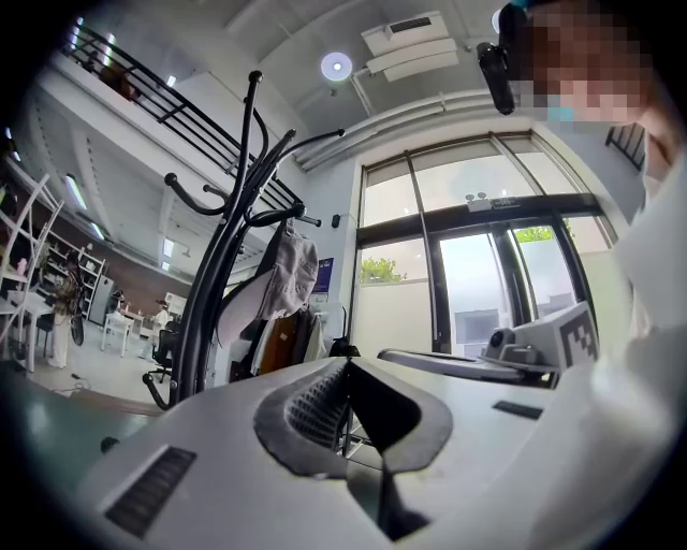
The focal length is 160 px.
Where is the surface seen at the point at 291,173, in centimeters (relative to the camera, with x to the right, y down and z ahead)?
(-119.9, -220.0, 302.6)

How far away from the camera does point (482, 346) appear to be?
1124 mm

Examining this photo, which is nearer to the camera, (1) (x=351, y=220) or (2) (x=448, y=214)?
(2) (x=448, y=214)

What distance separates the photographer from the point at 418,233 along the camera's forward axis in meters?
1.849

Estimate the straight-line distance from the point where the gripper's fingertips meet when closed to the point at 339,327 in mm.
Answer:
1353

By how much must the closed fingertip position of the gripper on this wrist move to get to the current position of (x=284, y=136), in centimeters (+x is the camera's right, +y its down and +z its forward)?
(-18.5, -44.9, 24.9)

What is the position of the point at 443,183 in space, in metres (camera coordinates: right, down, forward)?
(1.454, -1.407, 2.040)

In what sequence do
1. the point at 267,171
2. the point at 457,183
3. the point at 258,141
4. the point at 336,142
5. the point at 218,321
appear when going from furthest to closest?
the point at 336,142
the point at 258,141
the point at 457,183
the point at 267,171
the point at 218,321

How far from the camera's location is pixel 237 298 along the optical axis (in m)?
0.217

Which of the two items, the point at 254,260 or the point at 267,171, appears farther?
the point at 254,260

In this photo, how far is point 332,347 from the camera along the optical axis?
1.290m

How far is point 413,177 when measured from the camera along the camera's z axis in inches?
87.11

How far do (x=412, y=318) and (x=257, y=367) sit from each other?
61.55 inches

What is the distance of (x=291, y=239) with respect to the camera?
287 millimetres

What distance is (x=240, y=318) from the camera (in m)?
0.228

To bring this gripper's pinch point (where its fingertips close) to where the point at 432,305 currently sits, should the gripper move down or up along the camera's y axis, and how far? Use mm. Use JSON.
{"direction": "down", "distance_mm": 231}

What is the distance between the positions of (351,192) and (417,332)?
2.147 meters

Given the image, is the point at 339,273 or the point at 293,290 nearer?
the point at 293,290

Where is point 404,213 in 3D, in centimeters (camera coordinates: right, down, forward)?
(81.0, -90.2, 216.4)

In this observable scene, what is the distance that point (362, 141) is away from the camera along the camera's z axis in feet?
8.784

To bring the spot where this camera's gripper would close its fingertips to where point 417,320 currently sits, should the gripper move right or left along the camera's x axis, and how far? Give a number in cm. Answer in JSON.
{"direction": "right", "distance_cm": 69.4}

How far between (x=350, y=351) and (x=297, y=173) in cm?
371.8

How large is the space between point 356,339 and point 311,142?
1799mm

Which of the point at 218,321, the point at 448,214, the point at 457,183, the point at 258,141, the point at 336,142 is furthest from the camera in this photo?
the point at 336,142

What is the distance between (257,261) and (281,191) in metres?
1.427

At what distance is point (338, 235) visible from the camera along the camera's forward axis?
2.104m

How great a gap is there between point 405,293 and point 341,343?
873 millimetres
